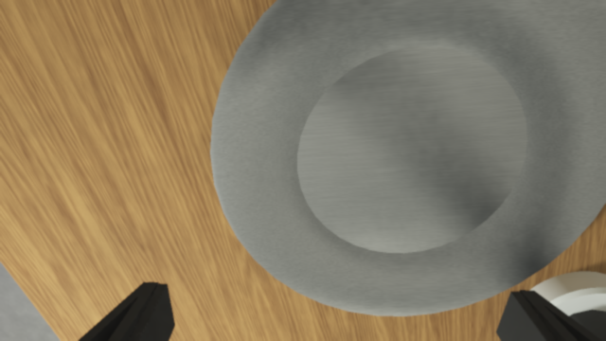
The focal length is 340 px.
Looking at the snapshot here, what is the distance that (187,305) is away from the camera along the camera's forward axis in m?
0.301

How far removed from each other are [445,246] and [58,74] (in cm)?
28.8

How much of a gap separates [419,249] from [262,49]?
18.3cm

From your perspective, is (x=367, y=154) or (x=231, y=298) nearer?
(x=367, y=154)

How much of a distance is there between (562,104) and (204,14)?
21.6cm

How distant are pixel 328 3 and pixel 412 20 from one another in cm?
4.7

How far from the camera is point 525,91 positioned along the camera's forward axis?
205 millimetres

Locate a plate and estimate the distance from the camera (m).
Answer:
[413,146], 0.225 m

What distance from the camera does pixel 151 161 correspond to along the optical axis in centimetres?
24.0

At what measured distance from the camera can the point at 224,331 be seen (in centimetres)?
31.4

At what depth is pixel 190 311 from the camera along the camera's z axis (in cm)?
30.4

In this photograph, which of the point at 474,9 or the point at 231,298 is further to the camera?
the point at 231,298

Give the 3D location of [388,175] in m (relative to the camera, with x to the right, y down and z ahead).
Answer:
(0.058, 0.004, 0.235)

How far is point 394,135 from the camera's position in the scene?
222 millimetres

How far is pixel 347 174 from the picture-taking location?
235mm

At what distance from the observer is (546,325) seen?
7.8cm

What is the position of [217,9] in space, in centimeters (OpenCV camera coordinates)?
(-4.9, -9.1, 19.6)
